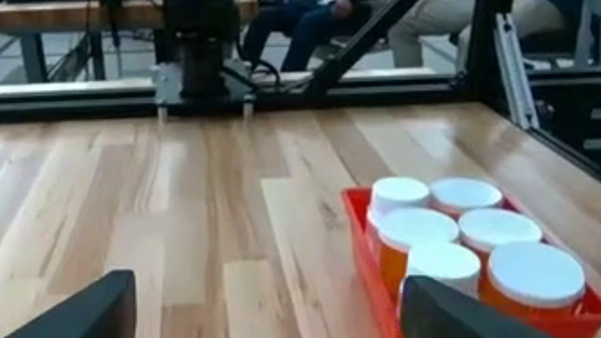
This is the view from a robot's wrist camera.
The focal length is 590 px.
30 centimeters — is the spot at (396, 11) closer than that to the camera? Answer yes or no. no
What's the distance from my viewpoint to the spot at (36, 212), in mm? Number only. 493
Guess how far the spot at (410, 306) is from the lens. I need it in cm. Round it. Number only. 11
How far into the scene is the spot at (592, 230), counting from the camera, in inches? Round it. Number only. 20
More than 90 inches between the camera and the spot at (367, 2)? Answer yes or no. yes
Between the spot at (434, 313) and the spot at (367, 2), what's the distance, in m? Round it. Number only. 3.12
